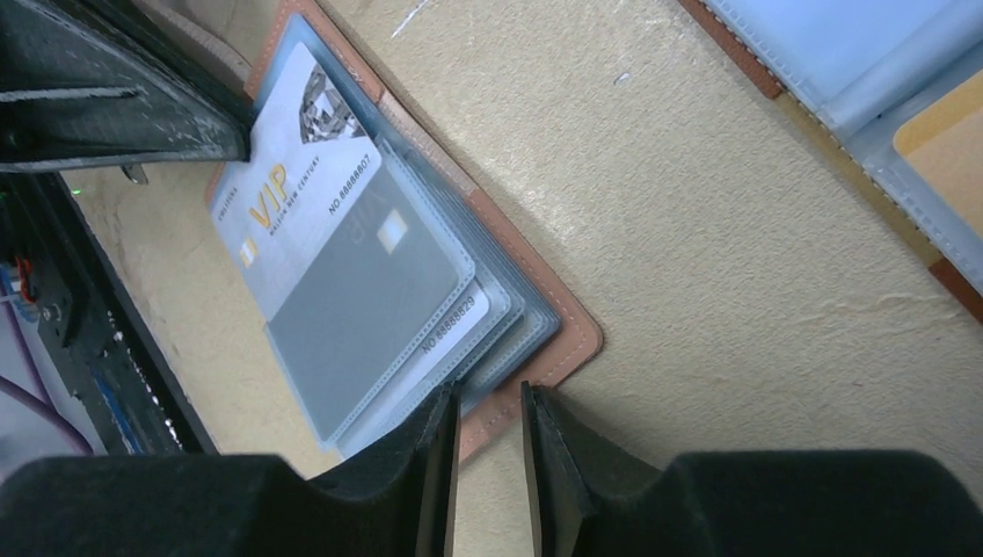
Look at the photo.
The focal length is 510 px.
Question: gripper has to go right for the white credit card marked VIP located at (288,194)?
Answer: no

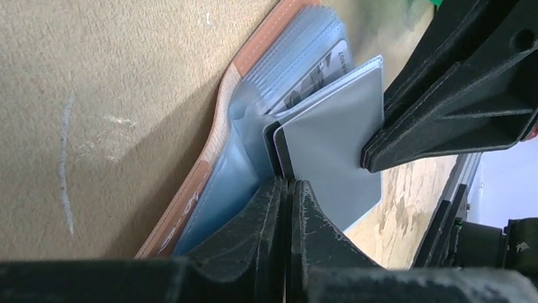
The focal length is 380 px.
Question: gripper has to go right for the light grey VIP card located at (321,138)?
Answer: yes

